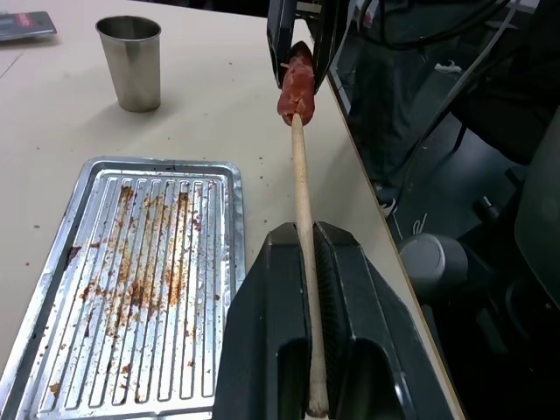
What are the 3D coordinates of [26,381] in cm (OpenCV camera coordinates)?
(-14.0, 9.7, 19.0)

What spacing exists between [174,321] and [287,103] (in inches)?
6.31

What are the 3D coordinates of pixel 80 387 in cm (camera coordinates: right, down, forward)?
(-11.1, 10.1, 19.3)

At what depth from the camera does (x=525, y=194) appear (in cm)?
31.9

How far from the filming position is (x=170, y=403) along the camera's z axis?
19.5 cm

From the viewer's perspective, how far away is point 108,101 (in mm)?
397

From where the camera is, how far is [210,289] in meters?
0.245

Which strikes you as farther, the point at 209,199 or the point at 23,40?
the point at 23,40

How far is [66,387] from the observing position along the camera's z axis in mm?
192

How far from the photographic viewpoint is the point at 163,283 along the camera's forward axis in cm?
24.3

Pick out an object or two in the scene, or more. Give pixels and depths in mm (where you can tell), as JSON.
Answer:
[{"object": "sausage", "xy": [295, 83]}, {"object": "skewer", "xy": [302, 201], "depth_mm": 104}]

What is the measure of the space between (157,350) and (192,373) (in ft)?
0.085

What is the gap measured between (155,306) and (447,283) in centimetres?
38.3

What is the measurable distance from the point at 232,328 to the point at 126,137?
0.342 metres

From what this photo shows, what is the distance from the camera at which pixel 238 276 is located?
253 millimetres

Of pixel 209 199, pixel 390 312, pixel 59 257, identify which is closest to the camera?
pixel 390 312

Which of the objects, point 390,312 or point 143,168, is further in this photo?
point 143,168

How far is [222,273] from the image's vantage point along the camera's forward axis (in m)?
0.255
